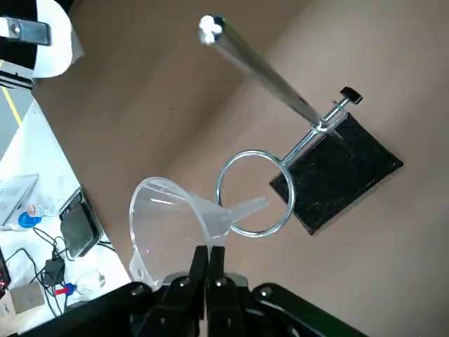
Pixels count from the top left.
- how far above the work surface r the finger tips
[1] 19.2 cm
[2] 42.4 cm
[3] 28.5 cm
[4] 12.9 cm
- [2]
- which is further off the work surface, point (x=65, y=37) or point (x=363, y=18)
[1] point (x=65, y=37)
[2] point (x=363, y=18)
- [1]
